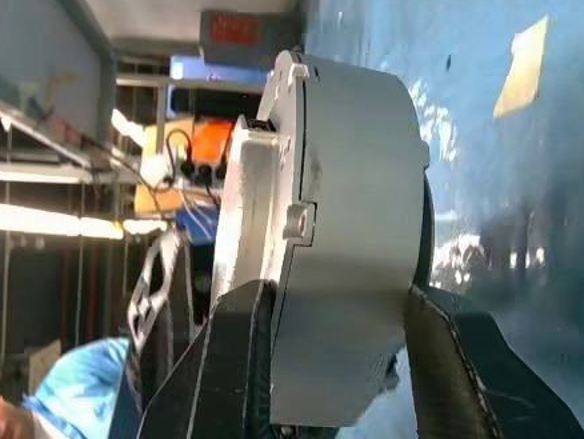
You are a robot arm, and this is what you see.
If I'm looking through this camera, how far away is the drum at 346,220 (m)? 0.093 meters
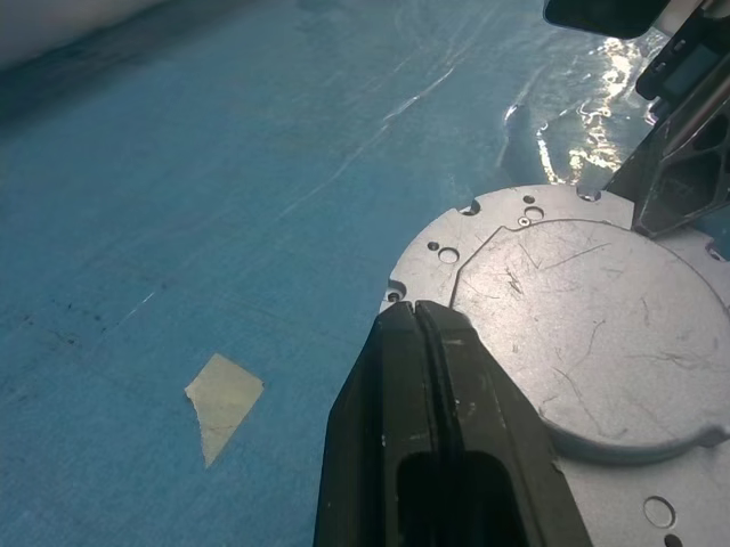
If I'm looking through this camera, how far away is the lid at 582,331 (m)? 0.099 meters
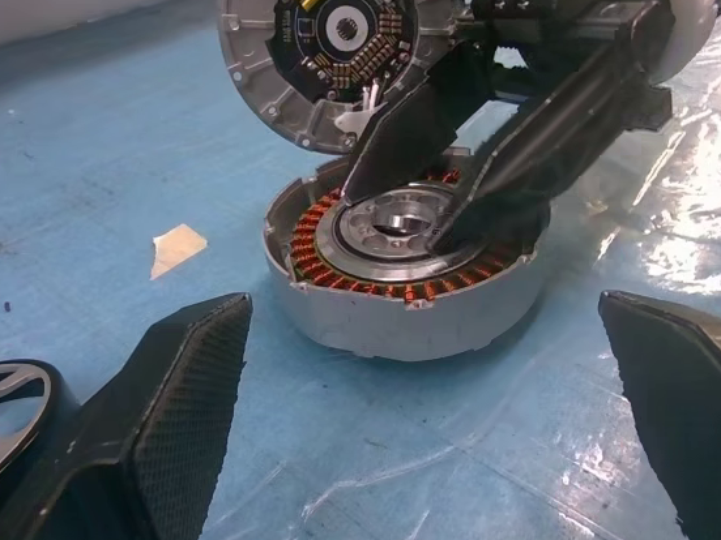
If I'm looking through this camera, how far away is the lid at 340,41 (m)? 0.183 meters
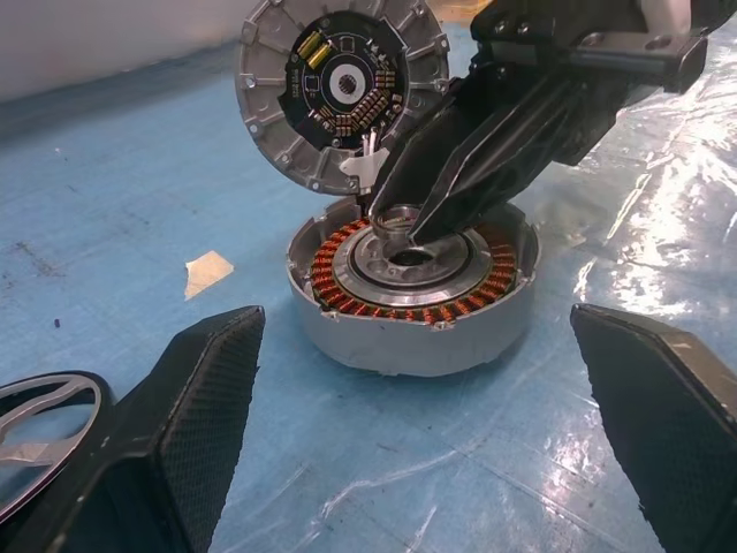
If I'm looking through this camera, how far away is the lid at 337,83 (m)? 0.185 meters
